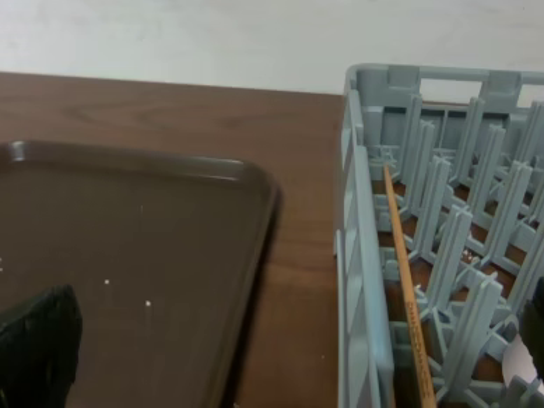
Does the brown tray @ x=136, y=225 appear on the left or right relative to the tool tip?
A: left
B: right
A
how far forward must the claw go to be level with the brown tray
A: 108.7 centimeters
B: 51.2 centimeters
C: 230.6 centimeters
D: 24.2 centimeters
D
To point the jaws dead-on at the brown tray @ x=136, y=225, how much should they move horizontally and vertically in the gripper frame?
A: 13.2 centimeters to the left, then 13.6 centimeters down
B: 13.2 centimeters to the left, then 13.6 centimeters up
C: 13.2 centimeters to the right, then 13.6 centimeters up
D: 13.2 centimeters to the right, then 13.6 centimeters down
A
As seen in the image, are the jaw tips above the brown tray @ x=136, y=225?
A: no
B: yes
A
